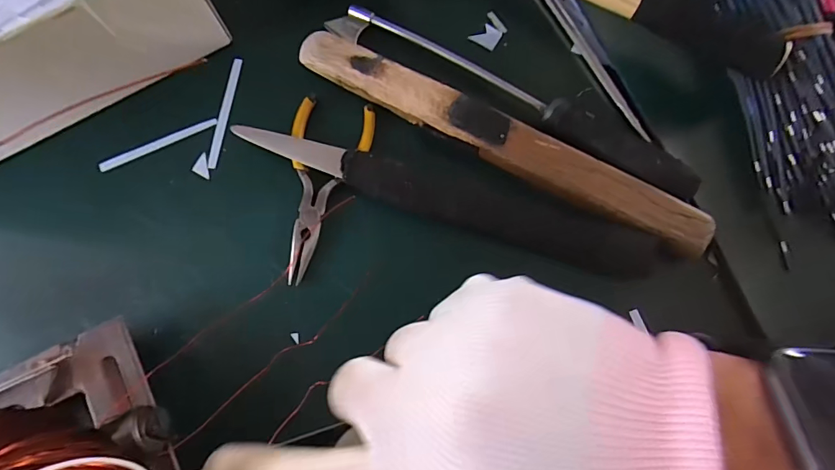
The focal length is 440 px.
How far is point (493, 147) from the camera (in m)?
0.268
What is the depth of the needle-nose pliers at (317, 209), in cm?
28.0
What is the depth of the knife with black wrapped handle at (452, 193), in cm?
27.2
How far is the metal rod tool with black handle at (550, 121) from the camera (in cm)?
28.6
